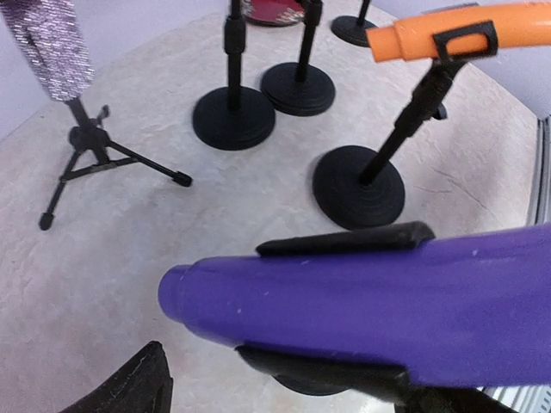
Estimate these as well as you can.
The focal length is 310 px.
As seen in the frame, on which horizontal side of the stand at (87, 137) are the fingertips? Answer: right
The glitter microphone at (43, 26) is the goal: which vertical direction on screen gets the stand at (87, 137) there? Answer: up
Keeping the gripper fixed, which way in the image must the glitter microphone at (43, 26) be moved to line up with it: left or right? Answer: right
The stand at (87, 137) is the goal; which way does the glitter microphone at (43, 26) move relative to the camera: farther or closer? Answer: farther
